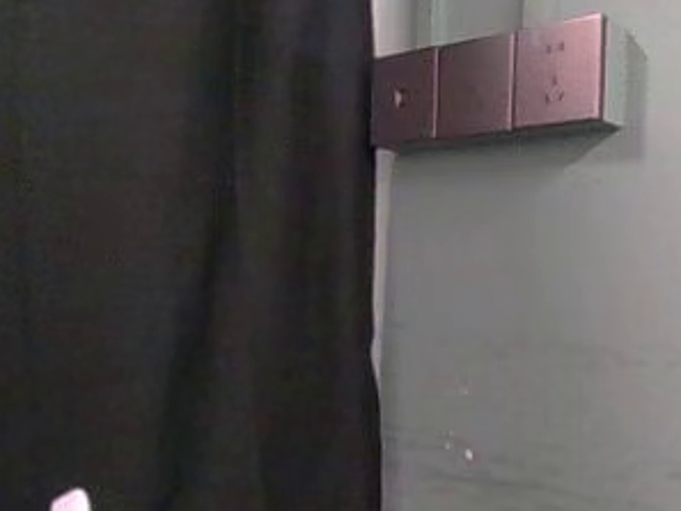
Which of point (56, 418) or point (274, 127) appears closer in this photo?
point (56, 418)

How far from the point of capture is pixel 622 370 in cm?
72.4

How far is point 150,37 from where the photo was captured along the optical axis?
84.5 centimetres

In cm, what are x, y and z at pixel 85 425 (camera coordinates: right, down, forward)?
(-21.9, 15.0, 82.8)

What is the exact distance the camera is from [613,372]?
2.393 feet

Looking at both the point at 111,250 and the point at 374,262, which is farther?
the point at 374,262

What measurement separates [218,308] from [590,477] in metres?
0.375

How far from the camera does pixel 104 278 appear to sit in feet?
2.724

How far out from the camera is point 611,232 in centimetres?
73.9

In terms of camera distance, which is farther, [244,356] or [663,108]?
[244,356]

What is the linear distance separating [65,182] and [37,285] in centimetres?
9.0

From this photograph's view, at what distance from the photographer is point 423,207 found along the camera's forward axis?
89.8 centimetres

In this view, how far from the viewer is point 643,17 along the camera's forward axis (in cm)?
72.7

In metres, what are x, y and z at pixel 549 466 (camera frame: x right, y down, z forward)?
(0.183, 0.186, 0.771)

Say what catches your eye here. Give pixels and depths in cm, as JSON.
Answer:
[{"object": "dark curtain", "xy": [79, 211], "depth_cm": 82.2}]

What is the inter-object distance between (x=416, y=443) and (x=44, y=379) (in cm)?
34.2

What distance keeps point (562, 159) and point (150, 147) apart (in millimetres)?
367

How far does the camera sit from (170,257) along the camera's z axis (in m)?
0.855
